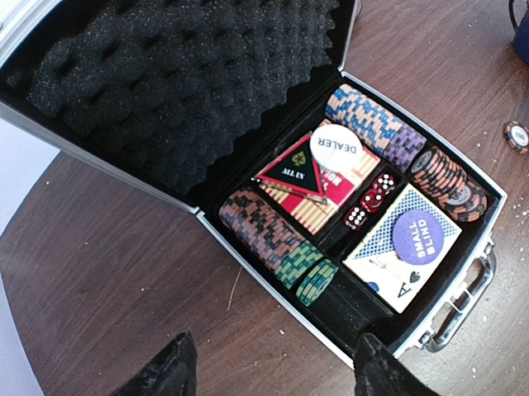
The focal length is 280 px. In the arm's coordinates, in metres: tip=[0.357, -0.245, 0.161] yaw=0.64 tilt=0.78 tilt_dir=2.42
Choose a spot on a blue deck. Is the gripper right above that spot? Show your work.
Blue deck: pixel (388, 264)
Spot straight below the gripper: (304, 323)
Error right in the image ~ 0.069 m
Error up in the image ~ 0.044 m
Image right, in the arm's axes = (cos(yaw), sin(yaw)) = (cos(0.64), sin(0.64)) = (0.802, 0.597)
Image up, in the arm's axes = (-sin(yaw), cos(yaw)) = (-0.597, 0.802)
Move = error right * image right + error up * image up = 0.069 * (0.802, 0.597) + 0.044 * (-0.597, 0.802) = (0.029, 0.076) m
New position = tip + move = (0.357, -0.245) + (0.029, 0.076) = (0.386, -0.169) m
Distance to move = sqrt(0.029**2 + 0.076**2) = 0.081 m
Lined up (within 0.02 m)? 0.081 >= 0.02, so no
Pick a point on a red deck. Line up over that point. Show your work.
Red deck: pixel (331, 194)
Spot straight below the gripper: (304, 323)
Error right in the image ~ 0.025 m
Error up in the image ~ 0.105 m
Image right, in the arm's axes = (cos(yaw), sin(yaw)) = (cos(0.64), sin(0.64)) = (0.802, 0.597)
Image up, in the arm's axes = (-sin(yaw), cos(yaw)) = (-0.597, 0.802)
Move = error right * image right + error up * image up = 0.025 * (0.802, 0.597) + 0.105 * (-0.597, 0.802) = (-0.043, 0.099) m
New position = tip + move = (0.357, -0.245) + (-0.043, 0.099) = (0.314, -0.146) m
Distance to move = sqrt((-0.043)**2 + 0.099**2) = 0.108 m
Already lined up (within 0.02 m)? 0.108 >= 0.02, so no
